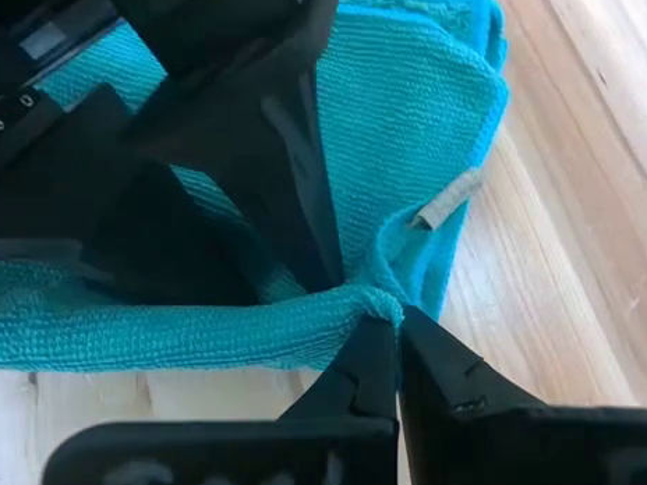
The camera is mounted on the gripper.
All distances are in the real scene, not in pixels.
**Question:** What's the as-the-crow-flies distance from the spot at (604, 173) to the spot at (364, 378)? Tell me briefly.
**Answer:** Estimated: 13.9 cm.

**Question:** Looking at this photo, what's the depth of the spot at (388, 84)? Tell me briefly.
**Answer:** Estimated at 16.0 cm.

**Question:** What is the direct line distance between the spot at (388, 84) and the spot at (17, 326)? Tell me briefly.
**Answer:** Estimated: 13.3 cm.

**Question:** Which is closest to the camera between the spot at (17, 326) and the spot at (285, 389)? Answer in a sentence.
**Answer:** That's the spot at (17, 326).

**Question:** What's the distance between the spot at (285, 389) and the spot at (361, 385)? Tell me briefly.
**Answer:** Roughly 8.3 cm in a straight line.

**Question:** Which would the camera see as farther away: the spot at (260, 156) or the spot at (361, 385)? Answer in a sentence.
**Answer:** It would be the spot at (260, 156).

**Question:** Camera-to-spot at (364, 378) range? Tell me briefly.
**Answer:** About 6.9 cm from the camera.

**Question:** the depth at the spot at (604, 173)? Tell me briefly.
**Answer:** Roughly 15.9 cm from the viewpoint.

